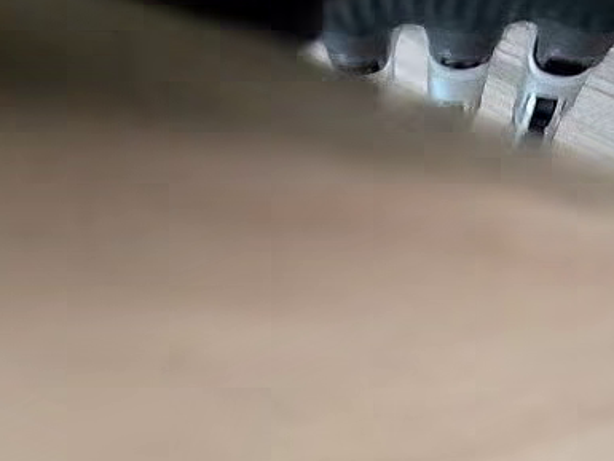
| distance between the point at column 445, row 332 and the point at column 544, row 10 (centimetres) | 5.0 |
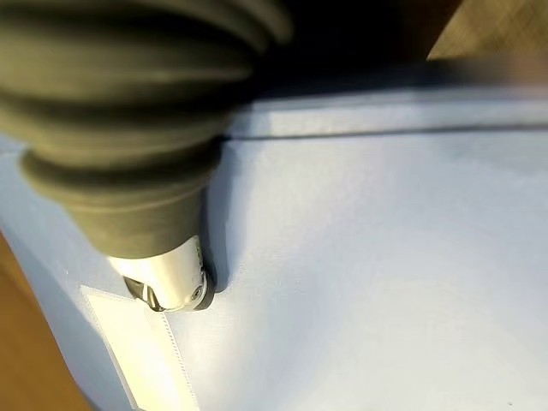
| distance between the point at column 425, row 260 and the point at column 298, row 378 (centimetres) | 8.4 |
